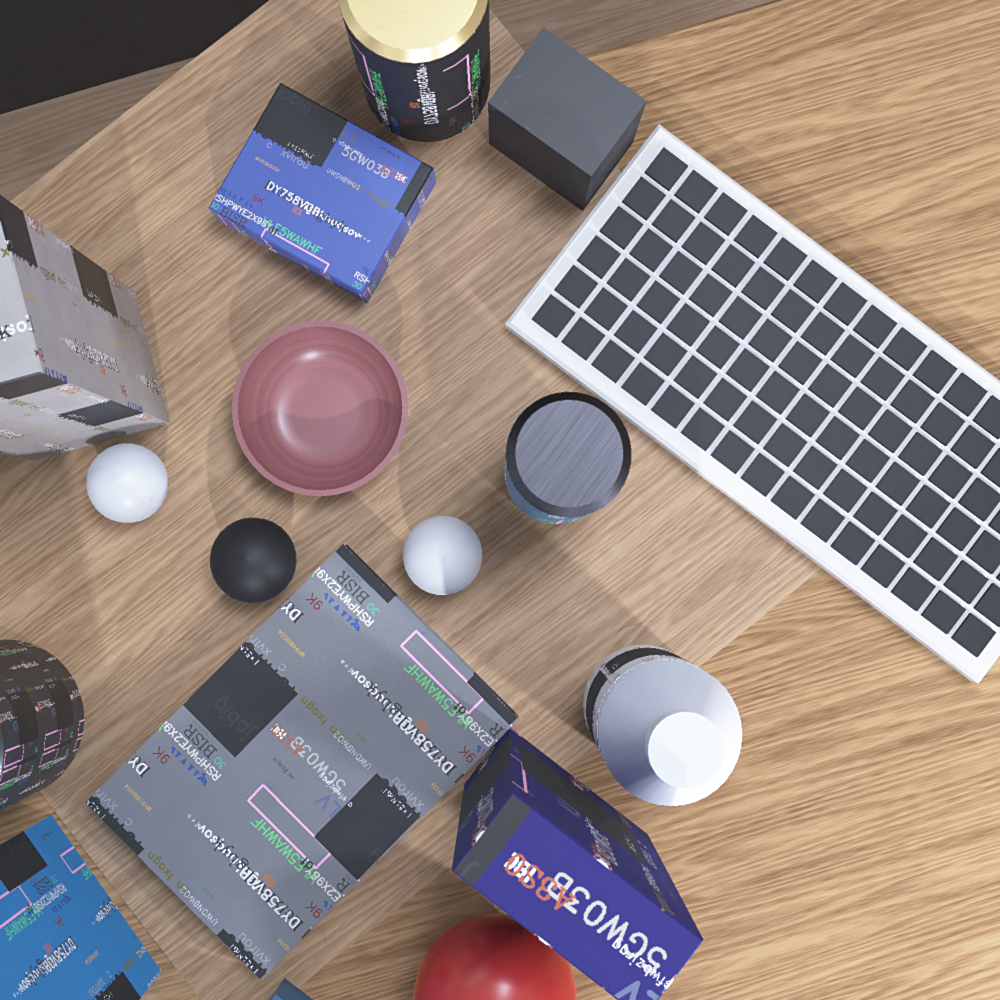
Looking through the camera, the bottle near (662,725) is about 52.9 centimeters away.
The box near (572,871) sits 49.7 centimeters from the camera.
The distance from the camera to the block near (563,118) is 63.4 centimeters.
